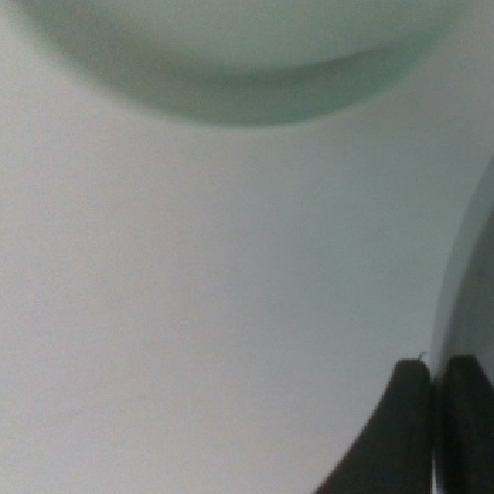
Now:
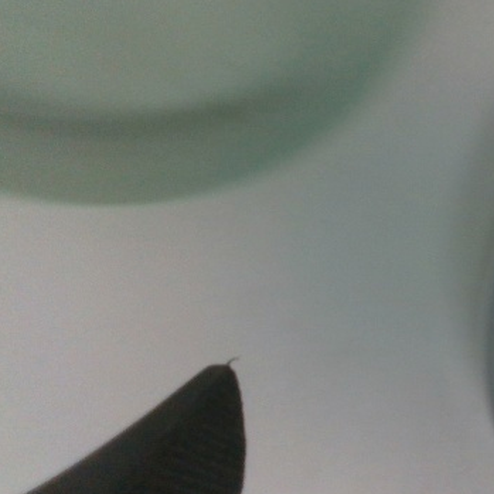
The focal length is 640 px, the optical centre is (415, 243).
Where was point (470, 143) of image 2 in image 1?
out of view
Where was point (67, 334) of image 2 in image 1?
[228, 235]
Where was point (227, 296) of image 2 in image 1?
[341, 208]
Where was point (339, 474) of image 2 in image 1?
hidden
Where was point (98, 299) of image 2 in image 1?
[249, 209]
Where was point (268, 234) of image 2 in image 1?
[370, 159]
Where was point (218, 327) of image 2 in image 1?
[335, 233]
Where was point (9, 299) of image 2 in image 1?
[188, 208]
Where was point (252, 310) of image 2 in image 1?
[360, 220]
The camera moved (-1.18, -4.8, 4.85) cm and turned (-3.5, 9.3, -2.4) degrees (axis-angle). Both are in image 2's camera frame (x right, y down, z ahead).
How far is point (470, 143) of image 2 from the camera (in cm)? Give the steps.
In image 1: out of view, so can't triangulate
Estimated depth ≈ 21.4 cm
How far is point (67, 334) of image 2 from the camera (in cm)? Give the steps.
In image 1: (228, 235)
Lens distortion: small
Corrected for the turn = (228, 235) rotated by (3.5, -9.3, 2.4) degrees = (109, 183)
Disparity in y = 183 - 334 = -151 px
Pixels from centre = 183 - 243 = -60 px
Depth = (focal length × move down - pixels from centre × move ahead) / disparity = (640 × (-4.8) - (-60) × 4.85) / (-151) = (-3072 - (-291)) / (-151) = -2781 / (-151) = 18.4 cm
